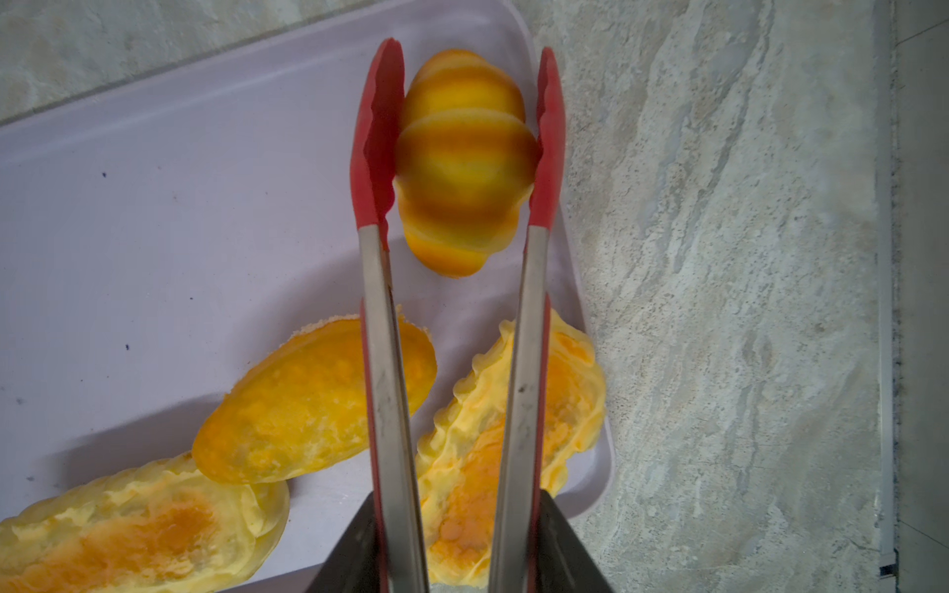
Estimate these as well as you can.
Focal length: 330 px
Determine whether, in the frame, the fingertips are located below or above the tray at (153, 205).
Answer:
below
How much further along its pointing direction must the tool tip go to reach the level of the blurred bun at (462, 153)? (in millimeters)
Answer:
approximately 77 mm
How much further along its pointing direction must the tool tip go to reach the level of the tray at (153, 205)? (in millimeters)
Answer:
approximately 122 mm
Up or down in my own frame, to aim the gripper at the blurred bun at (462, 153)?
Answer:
up
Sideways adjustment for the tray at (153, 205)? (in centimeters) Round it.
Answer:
16 cm left
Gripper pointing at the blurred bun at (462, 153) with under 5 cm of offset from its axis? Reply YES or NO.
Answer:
NO
